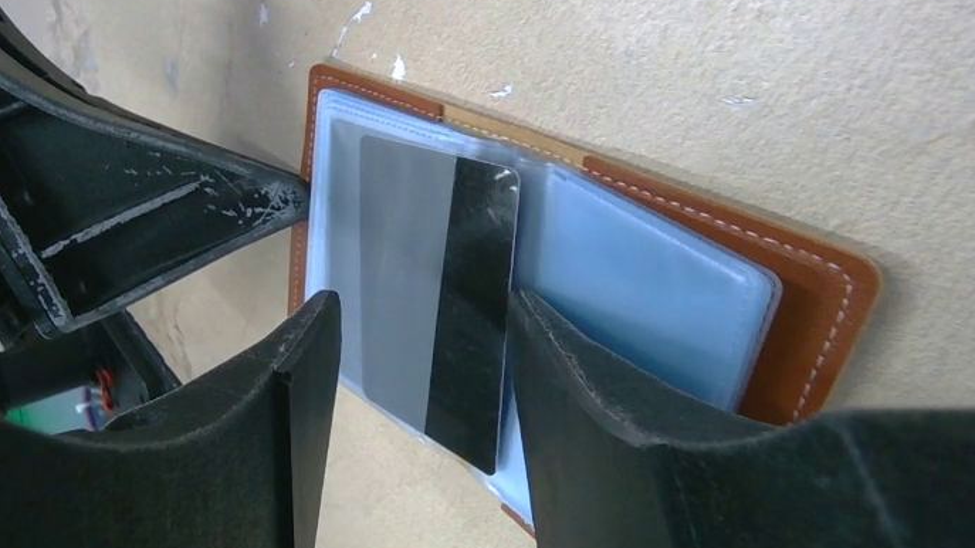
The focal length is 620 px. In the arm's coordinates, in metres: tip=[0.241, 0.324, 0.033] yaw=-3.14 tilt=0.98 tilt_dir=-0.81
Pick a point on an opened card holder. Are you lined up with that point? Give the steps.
Opened card holder: pixel (811, 300)
Spot straight below the gripper: (460, 289)
Gap right in the image ≈ 0.076 m
Gap up in the image ≈ 0.015 m
Image right, in the arm's axes = (cos(yaw), sin(yaw)) = (cos(-3.14), sin(-3.14)) = (-1.000, -0.002)
Image up, in the arm's axes = (-sin(yaw), cos(yaw)) = (0.002, -1.000)
Move = gap right * image right + gap up * image up = 0.076 * (-1.000, -0.002) + 0.015 * (0.002, -1.000) = (-0.076, -0.015) m
Goal = tip + move = (0.241, 0.324) + (-0.076, -0.015) = (0.165, 0.309) m
Length of the move = sqrt((-0.076)^2 + (-0.015)^2) = 0.077 m
Lined up (within 0.02 m)? 0.077 >= 0.02, so no
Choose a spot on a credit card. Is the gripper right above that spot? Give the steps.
Credit card: pixel (442, 286)
Spot straight below the gripper: (460, 289)
Gap right in the image ≈ -0.007 m
Gap up in the image ≈ 0.000 m
Image right, in the arm's axes = (cos(yaw), sin(yaw)) = (cos(-3.14), sin(-3.14)) = (-1.000, -0.002)
Image up, in the arm's axes = (-sin(yaw), cos(yaw)) = (0.002, -1.000)
Move = gap right * image right + gap up * image up = -0.007 * (-1.000, -0.002) + 0.000 * (0.002, -1.000) = (0.007, 0.000) m
Goal = tip + move = (0.241, 0.324) + (0.007, 0.000) = (0.248, 0.324) m
Length of the move = sqrt(0.007^2 + 0.000^2) = 0.007 m
Lined up (within 0.02 m)? 0.007 < 0.02, so yes
